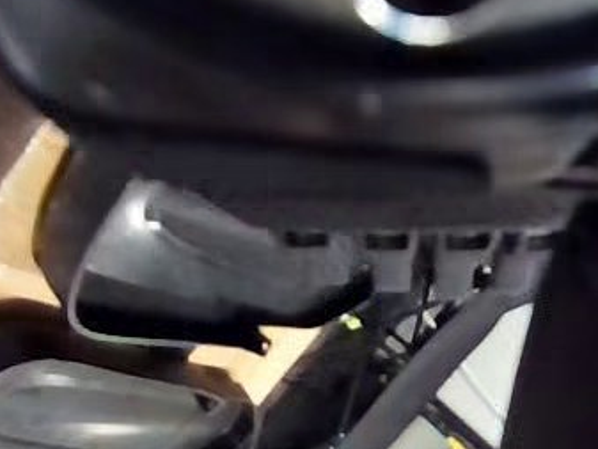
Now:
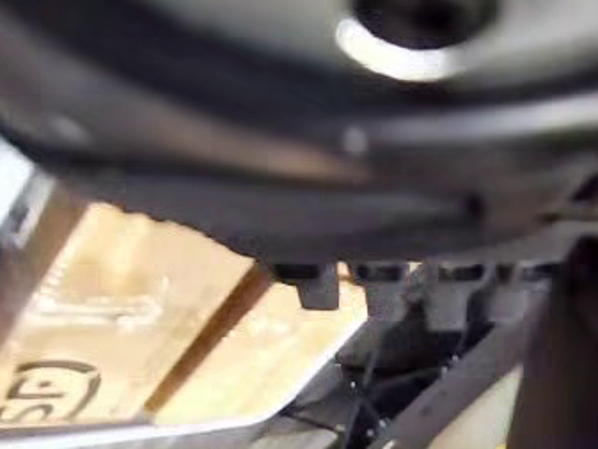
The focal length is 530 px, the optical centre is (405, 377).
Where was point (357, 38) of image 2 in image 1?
moved
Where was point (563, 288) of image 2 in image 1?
on the gripper
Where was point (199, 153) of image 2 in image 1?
moved
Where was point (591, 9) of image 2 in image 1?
moved
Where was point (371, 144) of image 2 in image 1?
moved
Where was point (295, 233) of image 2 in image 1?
on the gripper
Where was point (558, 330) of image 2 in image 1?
on the gripper
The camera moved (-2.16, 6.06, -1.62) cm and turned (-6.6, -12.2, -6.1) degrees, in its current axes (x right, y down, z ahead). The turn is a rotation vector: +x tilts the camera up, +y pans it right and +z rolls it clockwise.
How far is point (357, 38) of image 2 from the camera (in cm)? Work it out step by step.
Match in image 1: it moved, so can't triangulate
Estimated depth ≈ 4.7 cm
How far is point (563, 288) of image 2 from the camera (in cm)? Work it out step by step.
Match in image 1: it moves with the camera, so can't triangulate
Estimated depth ≈ 5.9 cm
